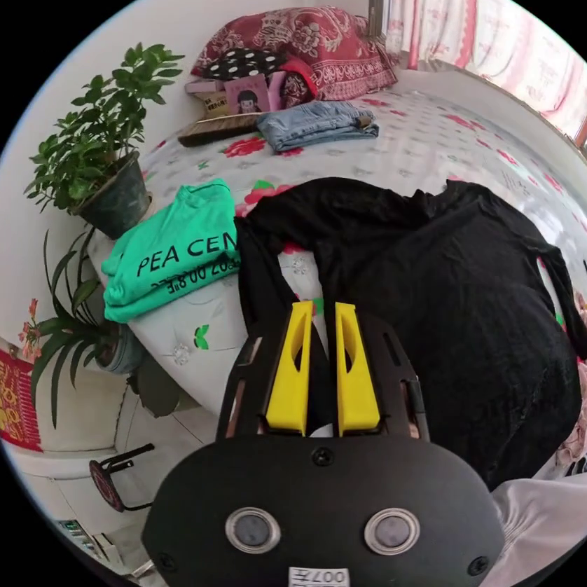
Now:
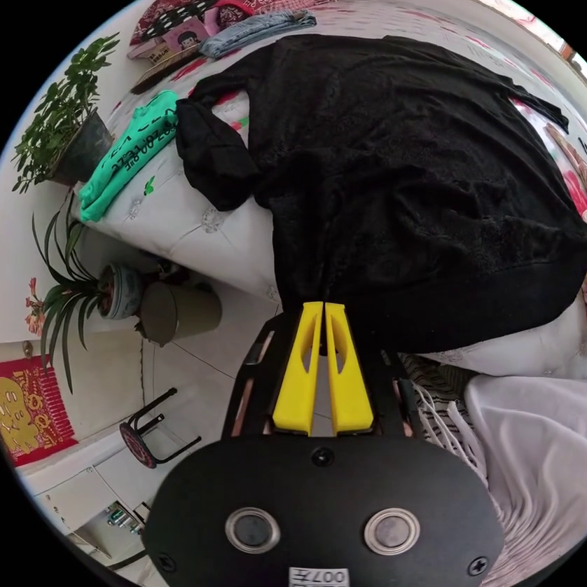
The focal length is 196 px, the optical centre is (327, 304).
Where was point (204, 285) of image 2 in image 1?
hidden
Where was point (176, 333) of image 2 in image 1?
[175, 411]
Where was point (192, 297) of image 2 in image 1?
hidden
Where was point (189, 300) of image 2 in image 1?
hidden
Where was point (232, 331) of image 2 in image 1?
hidden
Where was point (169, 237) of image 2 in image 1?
hidden
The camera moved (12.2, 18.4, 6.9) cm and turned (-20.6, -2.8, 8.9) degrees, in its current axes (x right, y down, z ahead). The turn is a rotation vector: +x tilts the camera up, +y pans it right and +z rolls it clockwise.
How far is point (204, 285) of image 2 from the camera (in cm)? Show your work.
Same point in image 1: hidden, so can't triangulate
Depth by eye: about 112.5 cm
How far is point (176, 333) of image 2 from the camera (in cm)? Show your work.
Same point in image 1: (175, 411)
Lens distortion: too large to triangulate
Depth by eye: about 76.2 cm
